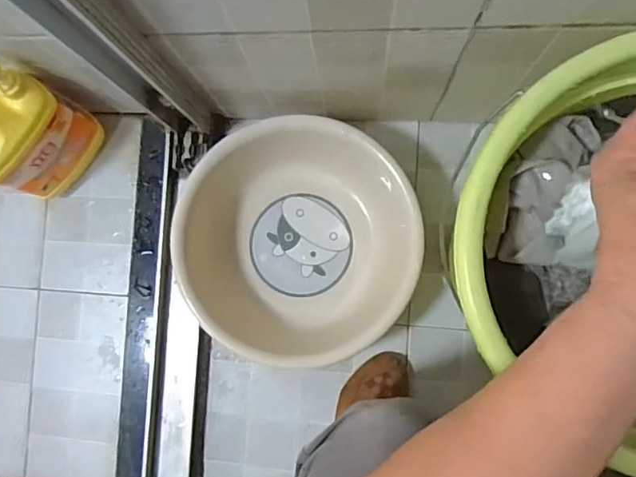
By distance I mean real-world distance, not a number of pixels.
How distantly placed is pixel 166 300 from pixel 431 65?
47.2cm

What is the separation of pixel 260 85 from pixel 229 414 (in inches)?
18.72

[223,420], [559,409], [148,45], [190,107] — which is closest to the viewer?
[559,409]

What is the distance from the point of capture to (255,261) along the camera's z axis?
0.77 m

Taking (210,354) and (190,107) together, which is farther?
(210,354)

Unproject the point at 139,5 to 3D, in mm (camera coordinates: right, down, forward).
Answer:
(-164, -214, 466)

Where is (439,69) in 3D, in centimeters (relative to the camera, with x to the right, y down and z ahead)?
(12.9, -18.3, 58.2)

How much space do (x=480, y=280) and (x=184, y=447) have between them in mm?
514

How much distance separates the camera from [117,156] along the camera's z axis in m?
0.78

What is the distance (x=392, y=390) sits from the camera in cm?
70.7

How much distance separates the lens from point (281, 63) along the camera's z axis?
22.92 inches

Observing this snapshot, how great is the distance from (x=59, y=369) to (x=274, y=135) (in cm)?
49.1

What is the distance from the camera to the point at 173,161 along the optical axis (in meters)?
0.75

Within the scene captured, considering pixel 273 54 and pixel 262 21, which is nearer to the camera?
pixel 262 21

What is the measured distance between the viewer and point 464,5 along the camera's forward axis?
46.0 centimetres

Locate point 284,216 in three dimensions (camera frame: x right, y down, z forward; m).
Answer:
(-0.052, -0.032, 0.776)

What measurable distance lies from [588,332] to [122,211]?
68.2cm

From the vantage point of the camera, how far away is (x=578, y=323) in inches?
10.16

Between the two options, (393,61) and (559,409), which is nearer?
(559,409)

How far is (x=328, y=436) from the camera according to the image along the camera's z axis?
377 millimetres

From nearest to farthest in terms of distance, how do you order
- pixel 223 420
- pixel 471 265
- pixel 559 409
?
pixel 559 409 → pixel 471 265 → pixel 223 420

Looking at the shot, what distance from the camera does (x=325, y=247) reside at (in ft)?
2.53

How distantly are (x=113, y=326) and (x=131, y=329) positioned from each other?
28 millimetres
